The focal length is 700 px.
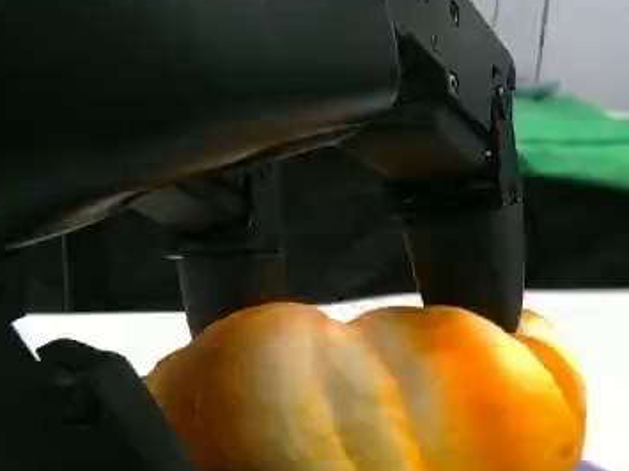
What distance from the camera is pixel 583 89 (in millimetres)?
2055

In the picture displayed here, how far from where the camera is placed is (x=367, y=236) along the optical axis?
78.0 cm

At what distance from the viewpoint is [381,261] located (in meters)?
0.79

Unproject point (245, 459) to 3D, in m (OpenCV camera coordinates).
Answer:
(-0.010, 0.033, 0.102)

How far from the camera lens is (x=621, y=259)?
2.574 ft

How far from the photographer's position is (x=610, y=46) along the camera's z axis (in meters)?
2.02

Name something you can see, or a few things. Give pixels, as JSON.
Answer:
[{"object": "bread", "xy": [374, 413]}]

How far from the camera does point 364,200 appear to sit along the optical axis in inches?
30.31

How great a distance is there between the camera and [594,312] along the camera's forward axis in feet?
1.69

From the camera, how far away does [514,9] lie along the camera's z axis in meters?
2.00

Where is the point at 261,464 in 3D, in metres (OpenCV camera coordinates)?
(-0.008, 0.034, 0.101)
